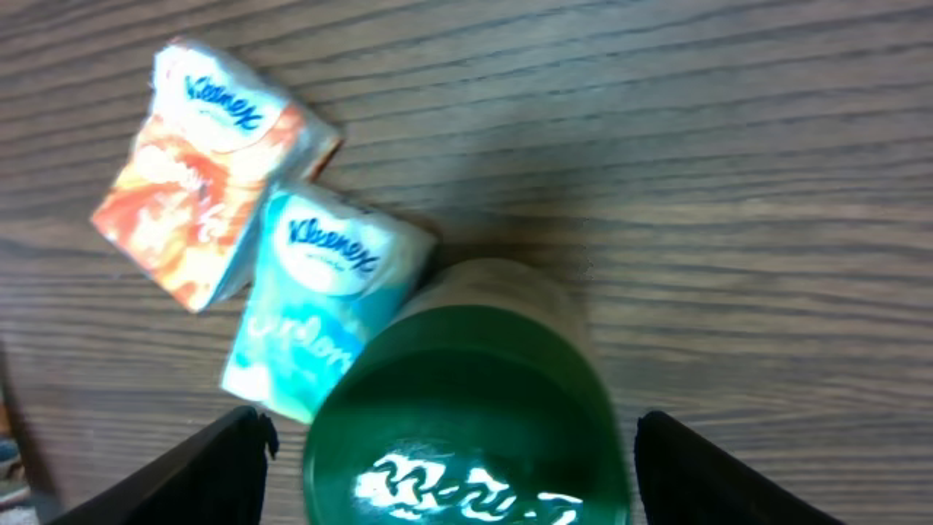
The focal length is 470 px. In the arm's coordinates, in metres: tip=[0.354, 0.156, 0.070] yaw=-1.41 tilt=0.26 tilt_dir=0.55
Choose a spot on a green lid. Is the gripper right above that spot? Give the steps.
Green lid: at (461, 436)
Where the gripper would land: (461, 433)
Error right in the image: about 0.001 m
Error up in the image: about 0.005 m
Image right, in the arm's axes = (cos(yaw), sin(yaw)) = (cos(-1.41), sin(-1.41)) = (0.160, -0.987)
Image up, in the arm's axes = (-sin(yaw), cos(yaw)) = (0.987, 0.160)
Move = error right * image right + error up * image up = 0.001 * (0.160, -0.987) + 0.005 * (0.987, 0.160) = (0.005, 0.000) m
Target = tip + move = (0.354, 0.156) + (0.005, 0.000) = (0.359, 0.156) m
Distance to move = sqrt(0.005^2 + 0.000^2) = 0.005 m
Lined up (within 0.02 m)? 0.005 < 0.02, so yes
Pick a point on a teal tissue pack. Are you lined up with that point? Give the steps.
Teal tissue pack: at (341, 260)
Where the gripper would land: (461, 433)
Error right in the image: about -0.042 m
Error up in the image: about 0.025 m
Image right, in the arm's axes = (cos(yaw), sin(yaw)) = (cos(-1.41), sin(-1.41)) = (0.160, -0.987)
Image up, in the arm's axes = (-sin(yaw), cos(yaw)) = (0.987, 0.160)
Move = error right * image right + error up * image up = -0.042 * (0.160, -0.987) + 0.025 * (0.987, 0.160) = (0.018, 0.045) m
Target = tip + move = (0.354, 0.156) + (0.018, 0.045) = (0.372, 0.201) m
Distance to move = sqrt(0.018^2 + 0.045^2) = 0.048 m
Lined up (within 0.02 m)? 0.048 >= 0.02, so no
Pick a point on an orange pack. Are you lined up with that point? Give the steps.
Orange pack: at (231, 139)
Where the gripper would land: (461, 433)
Error right in the image: about -0.074 m
Error up in the image: about 0.061 m
Image right, in the arm's axes = (cos(yaw), sin(yaw)) = (cos(-1.41), sin(-1.41)) = (0.160, -0.987)
Image up, in the arm's axes = (-sin(yaw), cos(yaw)) = (0.987, 0.160)
Move = error right * image right + error up * image up = -0.074 * (0.160, -0.987) + 0.061 * (0.987, 0.160) = (0.048, 0.083) m
Target = tip + move = (0.354, 0.156) + (0.048, 0.083) = (0.402, 0.239) m
Distance to move = sqrt(0.048^2 + 0.083^2) = 0.096 m
Lined up (within 0.02 m)? 0.096 >= 0.02, so no
